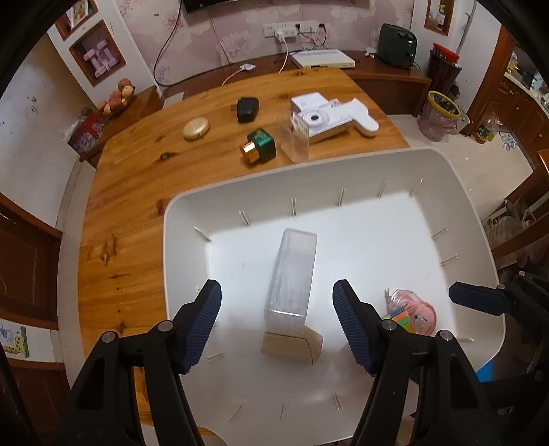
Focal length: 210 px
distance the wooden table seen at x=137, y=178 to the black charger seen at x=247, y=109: 9 in.
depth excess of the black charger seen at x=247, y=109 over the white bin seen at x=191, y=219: 4 in.
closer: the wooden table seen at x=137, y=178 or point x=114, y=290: Point x=114, y=290.
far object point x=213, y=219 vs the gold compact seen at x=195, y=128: The gold compact seen at x=195, y=128.
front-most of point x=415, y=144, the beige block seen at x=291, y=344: The beige block seen at x=291, y=344.
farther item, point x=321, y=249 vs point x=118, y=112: Point x=118, y=112.
